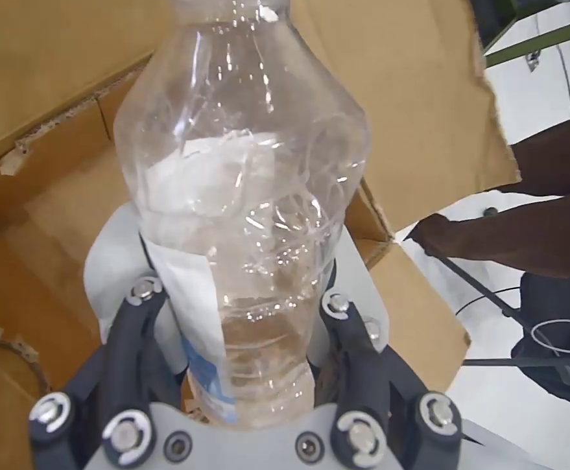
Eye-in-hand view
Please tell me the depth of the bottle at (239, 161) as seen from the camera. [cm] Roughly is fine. 7 cm.
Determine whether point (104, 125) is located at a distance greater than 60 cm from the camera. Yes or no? No.
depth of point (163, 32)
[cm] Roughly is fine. 19 cm.
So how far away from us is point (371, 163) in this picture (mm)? 285 mm.
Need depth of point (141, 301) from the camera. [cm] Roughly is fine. 9 cm.
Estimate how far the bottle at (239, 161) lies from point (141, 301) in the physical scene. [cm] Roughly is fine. 5 cm.
